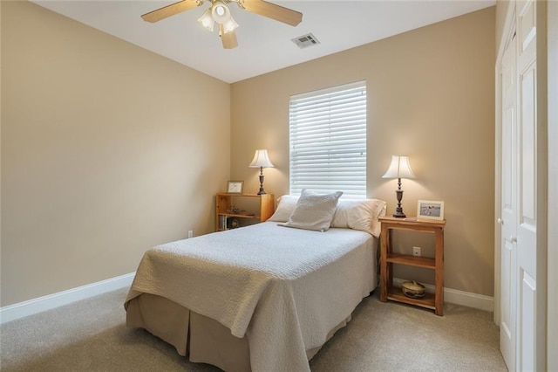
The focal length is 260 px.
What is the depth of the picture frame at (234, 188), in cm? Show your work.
Edges: (227, 187), (242, 187)
Physical size ≈ 24.6 cm
Size in pixels = 242 - 227 = 15 px
Distance = focal length * physical size / size in pixels = 260 * 24.6 / 15 = 426.4 cm
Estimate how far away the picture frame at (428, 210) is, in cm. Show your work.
Edges: (417, 210), (444, 210)
Physical size ≈ 26.5 cm
Size in pixels = 444 - 417 = 27 px
Distance = focal length * physical size / size in pixels = 260 * 26.5 / 27 = 255.2 cm
